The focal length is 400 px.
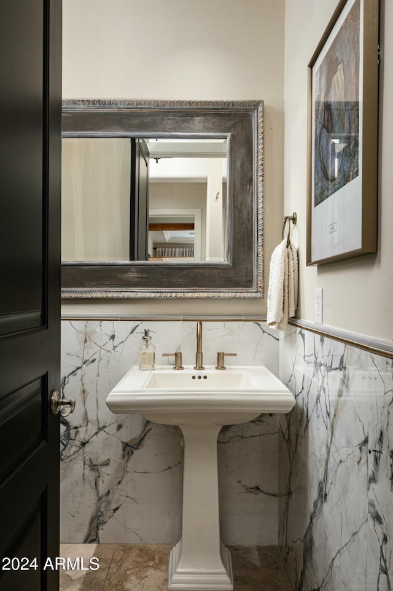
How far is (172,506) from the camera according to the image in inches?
72.6

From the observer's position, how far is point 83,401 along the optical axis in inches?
73.2

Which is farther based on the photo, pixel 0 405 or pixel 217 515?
pixel 217 515

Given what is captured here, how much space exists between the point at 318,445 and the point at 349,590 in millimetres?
390

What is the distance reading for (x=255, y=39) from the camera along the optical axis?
73.0 inches

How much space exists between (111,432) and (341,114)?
5.19 feet

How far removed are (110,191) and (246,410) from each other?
3.81 ft

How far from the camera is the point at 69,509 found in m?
1.85

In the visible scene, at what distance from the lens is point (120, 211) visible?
73.3 inches

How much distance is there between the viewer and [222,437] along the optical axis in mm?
1860

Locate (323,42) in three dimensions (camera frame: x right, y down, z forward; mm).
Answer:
(399, -793, 1248)

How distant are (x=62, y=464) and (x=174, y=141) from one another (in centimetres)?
160

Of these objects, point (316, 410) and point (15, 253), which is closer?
point (15, 253)

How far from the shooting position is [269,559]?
5.74ft

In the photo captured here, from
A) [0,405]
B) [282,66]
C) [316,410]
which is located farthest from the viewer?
[282,66]

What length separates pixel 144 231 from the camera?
1.84 metres

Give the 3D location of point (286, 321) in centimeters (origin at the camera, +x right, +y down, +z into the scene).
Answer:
(37, 11, 162)

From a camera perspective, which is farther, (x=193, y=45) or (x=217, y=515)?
(x=193, y=45)

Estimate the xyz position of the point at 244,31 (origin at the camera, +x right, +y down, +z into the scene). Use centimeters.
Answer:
(22, -123, 186)

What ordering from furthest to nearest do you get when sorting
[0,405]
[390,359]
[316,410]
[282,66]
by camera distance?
[282,66], [316,410], [390,359], [0,405]

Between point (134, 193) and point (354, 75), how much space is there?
1.11 meters

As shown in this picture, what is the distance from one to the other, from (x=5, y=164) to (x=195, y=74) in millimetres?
1456

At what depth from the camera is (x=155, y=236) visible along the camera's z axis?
1842mm
